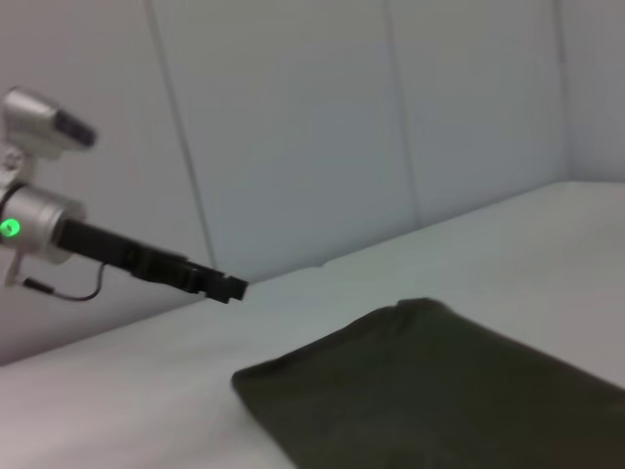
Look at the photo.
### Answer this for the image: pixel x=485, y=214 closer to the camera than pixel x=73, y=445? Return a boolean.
False

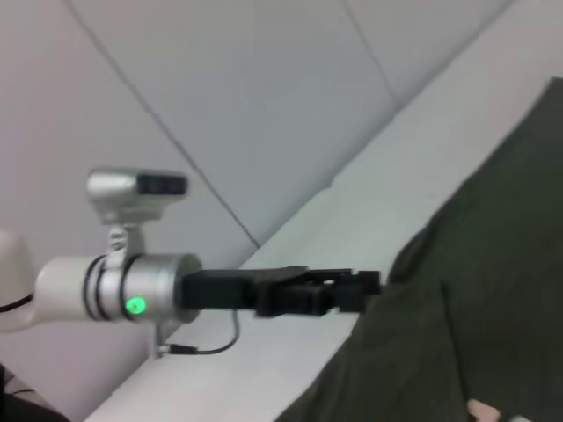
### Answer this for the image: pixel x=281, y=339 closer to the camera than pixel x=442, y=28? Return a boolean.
True

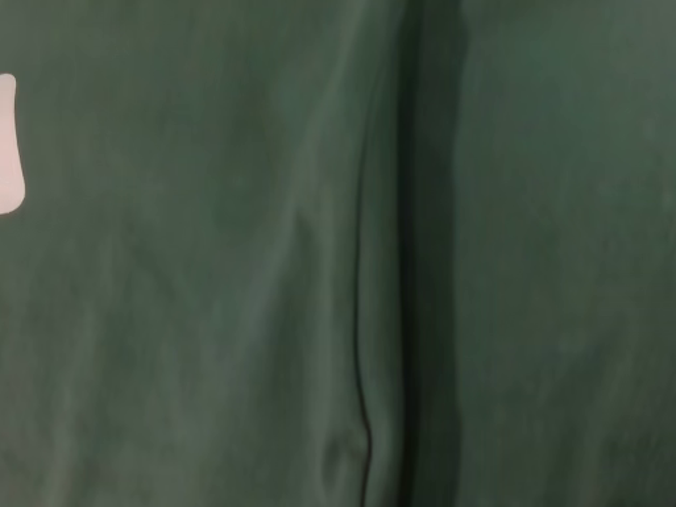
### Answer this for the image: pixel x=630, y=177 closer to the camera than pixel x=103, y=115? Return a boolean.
True

